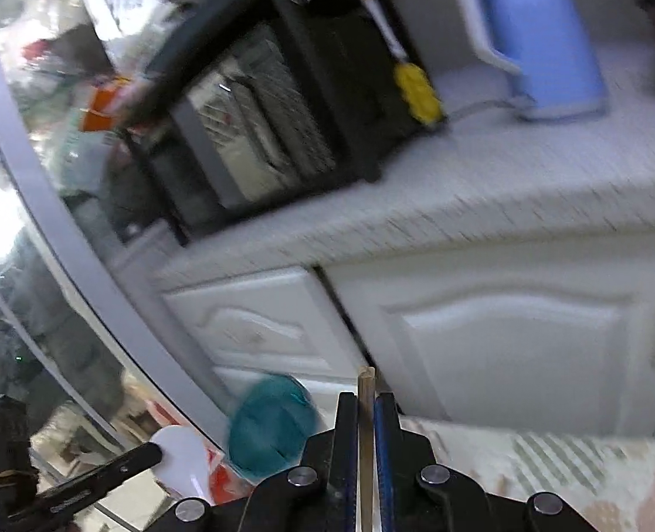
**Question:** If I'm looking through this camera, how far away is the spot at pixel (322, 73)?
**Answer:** 40 centimeters

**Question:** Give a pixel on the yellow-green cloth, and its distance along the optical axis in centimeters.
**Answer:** Not found

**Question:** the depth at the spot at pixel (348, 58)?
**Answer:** 45 centimeters

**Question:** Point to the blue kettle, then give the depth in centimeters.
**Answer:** (536, 37), 35 centimeters

